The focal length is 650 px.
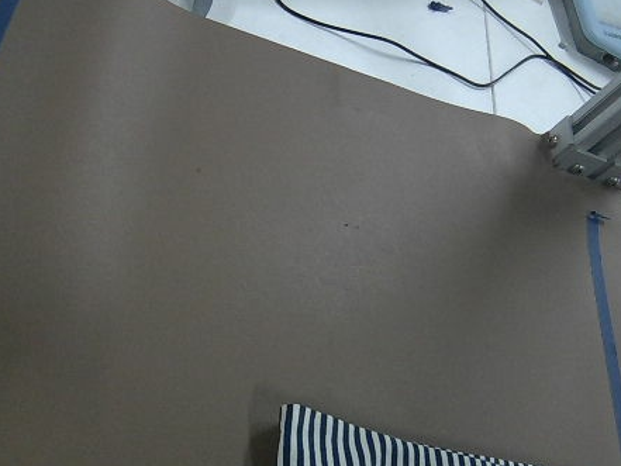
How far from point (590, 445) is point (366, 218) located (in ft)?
0.61

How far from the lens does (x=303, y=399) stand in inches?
12.74

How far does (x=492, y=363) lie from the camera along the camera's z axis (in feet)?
1.24

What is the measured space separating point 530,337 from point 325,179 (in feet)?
0.52

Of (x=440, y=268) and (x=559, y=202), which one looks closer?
(x=440, y=268)

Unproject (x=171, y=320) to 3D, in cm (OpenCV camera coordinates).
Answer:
(-6.8, 4.2, 31.6)

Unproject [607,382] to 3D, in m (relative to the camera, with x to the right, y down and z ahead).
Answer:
(0.184, 0.093, 0.405)

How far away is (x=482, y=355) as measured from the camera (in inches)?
14.89

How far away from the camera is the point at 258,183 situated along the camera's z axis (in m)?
0.37

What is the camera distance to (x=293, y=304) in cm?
34.6

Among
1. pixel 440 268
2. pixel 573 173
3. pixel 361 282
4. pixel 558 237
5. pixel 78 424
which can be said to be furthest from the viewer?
pixel 573 173

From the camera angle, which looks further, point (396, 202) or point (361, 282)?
point (396, 202)

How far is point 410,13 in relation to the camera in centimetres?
68.0

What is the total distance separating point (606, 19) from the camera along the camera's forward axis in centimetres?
77.6

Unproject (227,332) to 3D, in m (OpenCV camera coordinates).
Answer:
(-0.041, 0.050, 0.324)

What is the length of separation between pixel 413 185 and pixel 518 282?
91 millimetres

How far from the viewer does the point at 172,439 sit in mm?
290

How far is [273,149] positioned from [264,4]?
0.871 feet

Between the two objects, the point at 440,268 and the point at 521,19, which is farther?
the point at 521,19

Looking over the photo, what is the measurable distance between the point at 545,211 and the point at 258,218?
0.697 ft

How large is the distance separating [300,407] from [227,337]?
50 mm

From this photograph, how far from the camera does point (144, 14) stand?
1.312 ft

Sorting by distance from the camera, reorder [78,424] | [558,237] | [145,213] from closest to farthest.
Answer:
[78,424] < [145,213] < [558,237]
